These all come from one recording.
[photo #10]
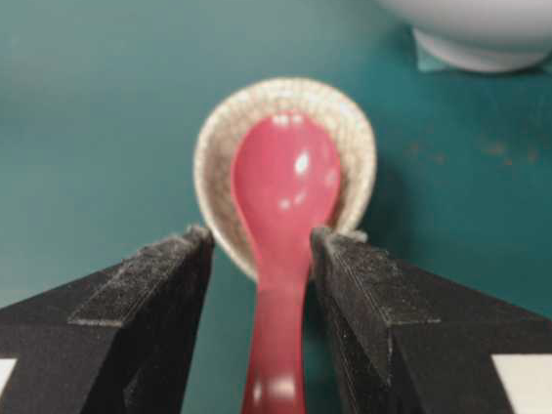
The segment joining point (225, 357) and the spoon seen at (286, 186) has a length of 62 millimeters.
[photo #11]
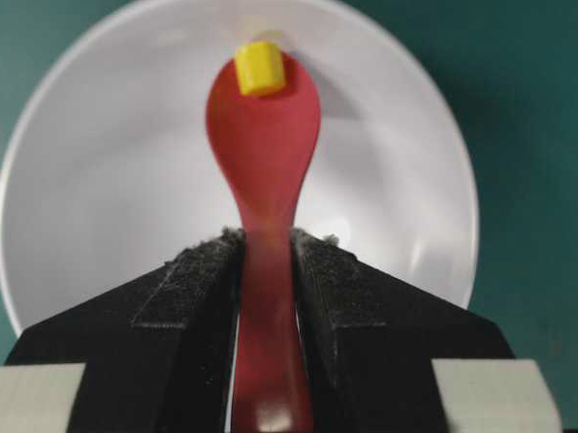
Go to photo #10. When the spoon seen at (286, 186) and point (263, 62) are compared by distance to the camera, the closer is the spoon seen at (286, 186).
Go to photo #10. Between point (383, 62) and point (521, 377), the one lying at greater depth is point (383, 62).
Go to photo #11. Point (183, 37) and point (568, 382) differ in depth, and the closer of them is point (183, 37).
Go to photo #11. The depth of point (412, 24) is 264 millimeters.
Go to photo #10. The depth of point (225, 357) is 205 millimeters.
